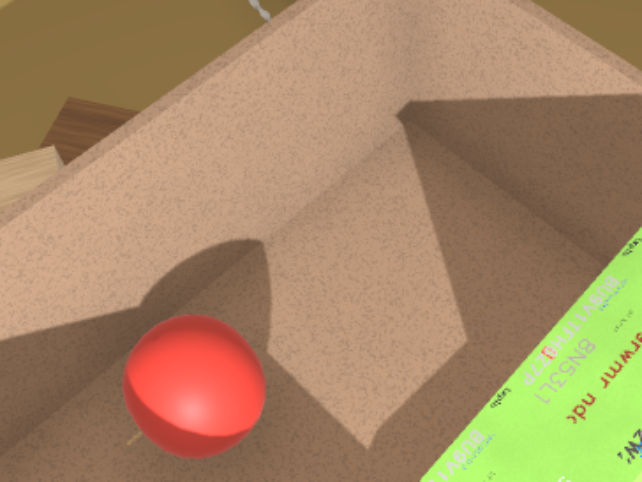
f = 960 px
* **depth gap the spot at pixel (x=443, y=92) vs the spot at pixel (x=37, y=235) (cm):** 14.2
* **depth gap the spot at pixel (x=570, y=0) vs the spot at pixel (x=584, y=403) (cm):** 36.9
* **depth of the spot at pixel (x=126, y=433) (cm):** 57.1
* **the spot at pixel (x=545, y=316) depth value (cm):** 58.6
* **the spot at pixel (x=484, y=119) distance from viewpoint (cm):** 59.7
